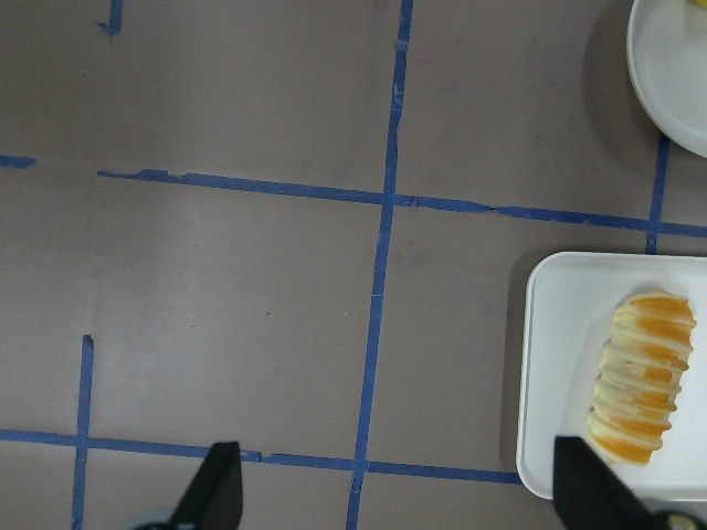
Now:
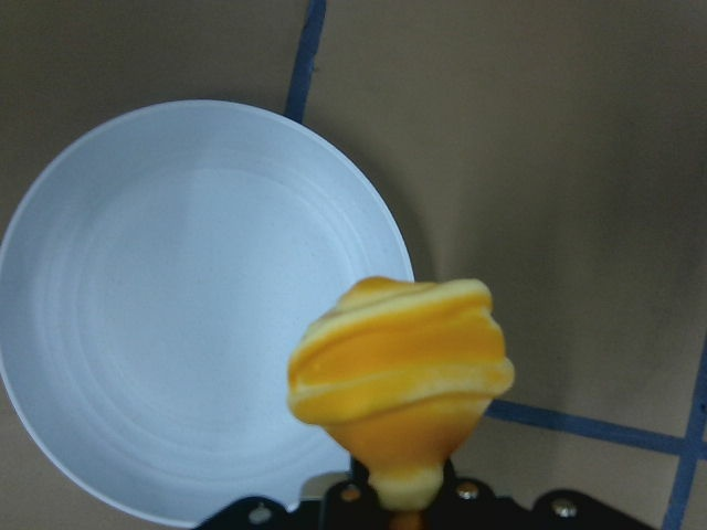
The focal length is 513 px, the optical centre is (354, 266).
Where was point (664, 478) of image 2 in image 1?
[374, 220]
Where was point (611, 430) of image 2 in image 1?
[337, 192]
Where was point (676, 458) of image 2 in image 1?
[380, 206]
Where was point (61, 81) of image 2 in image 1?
out of view
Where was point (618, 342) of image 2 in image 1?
[333, 137]
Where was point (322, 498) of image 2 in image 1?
on the gripper
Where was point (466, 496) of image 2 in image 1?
on the gripper
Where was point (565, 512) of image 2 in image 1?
on the gripper
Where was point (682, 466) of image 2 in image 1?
[384, 211]
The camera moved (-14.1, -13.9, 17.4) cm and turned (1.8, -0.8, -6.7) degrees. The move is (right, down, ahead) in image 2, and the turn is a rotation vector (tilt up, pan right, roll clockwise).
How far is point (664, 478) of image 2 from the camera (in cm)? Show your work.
Same point in image 1: (374, 220)
Lens distortion: small
With the camera's turn undone = (374, 220) rotated by (-1.8, 0.8, 6.7) degrees = (385, 239)
Shift in x = 385 - 664 = -279 px
Pixels from centre = 385 - 354 = 31 px
Depth = (focal length * move right - pixels from centre * move ahead) / shift = (513 * (-14.1) - 31 * 17.4) / (-279) = (-7233.3 - 539.4) / (-279) = -7772.7 / (-279) = 27.9 cm
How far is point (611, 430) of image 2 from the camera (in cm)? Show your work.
Same point in image 1: (337, 192)
Lens distortion: small
With the camera's turn undone = (337, 192) rotated by (-1.8, 0.8, 6.7) degrees = (352, 207)
Shift in x = 352 - 611 = -259 px
Pixels from centre = 352 - 354 = -2 px
Depth = (focal length * move right - pixels from centre * move ahead) / shift = (513 * (-14.1) - (-2) * 17.4) / (-259) = (-7233.3 - (-34.8)) / (-259) = -7198.5 / (-259) = 27.8 cm
